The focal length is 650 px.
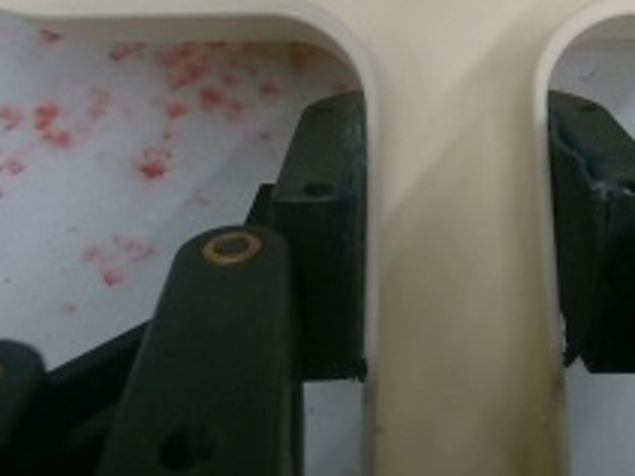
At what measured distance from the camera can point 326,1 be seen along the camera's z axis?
101 millimetres

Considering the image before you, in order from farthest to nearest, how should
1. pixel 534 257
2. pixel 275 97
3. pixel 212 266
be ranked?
pixel 275 97 → pixel 534 257 → pixel 212 266

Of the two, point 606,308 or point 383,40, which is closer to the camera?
point 606,308

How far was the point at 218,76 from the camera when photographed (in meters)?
0.12

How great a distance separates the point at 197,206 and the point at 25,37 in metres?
0.04

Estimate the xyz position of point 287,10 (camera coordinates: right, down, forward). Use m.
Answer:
(-0.004, -0.030, 0.084)

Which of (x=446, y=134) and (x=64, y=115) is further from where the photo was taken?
(x=64, y=115)

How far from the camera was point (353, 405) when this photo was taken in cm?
11.8

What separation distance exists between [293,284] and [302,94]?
5.8cm

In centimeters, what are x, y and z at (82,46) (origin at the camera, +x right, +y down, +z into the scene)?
(-4.2, -3.5, 12.2)

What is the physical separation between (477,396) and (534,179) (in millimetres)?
33

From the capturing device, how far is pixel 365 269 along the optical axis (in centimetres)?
8.2

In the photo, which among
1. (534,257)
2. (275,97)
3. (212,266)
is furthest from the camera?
(275,97)

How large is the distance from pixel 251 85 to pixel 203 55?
0.01m

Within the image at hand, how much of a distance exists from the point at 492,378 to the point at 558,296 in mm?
18

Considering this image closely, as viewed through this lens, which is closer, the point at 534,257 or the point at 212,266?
the point at 212,266

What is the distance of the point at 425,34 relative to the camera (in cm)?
9.9

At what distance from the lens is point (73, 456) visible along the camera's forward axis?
0.07m

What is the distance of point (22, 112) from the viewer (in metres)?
0.12

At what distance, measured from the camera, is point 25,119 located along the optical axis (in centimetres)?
12.4

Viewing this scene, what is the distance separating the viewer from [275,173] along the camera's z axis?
120 mm

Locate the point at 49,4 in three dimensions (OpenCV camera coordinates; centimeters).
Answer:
(-3.4, -3.0, 8.7)

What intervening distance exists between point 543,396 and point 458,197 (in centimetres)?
3.1
